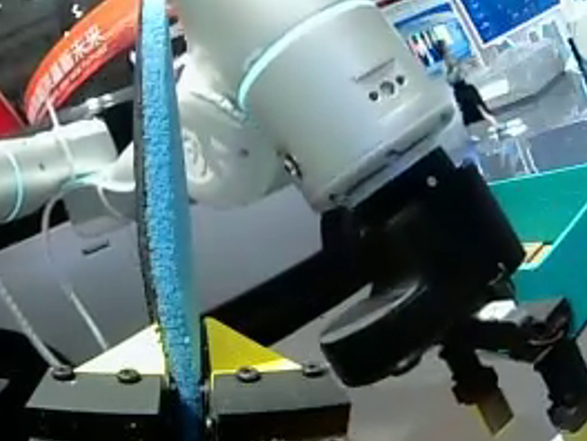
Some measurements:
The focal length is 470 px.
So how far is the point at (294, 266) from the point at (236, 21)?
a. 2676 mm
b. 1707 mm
a. 2676 mm
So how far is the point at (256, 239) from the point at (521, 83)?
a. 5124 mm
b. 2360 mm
a. 5124 mm
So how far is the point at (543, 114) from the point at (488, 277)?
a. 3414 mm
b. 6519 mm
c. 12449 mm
b. 6519 mm
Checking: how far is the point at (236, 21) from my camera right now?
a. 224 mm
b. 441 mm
a. 224 mm
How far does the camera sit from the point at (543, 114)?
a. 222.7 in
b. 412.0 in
a. 222.7 in
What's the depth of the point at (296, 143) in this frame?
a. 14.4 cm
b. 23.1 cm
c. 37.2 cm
b. 23.1 cm
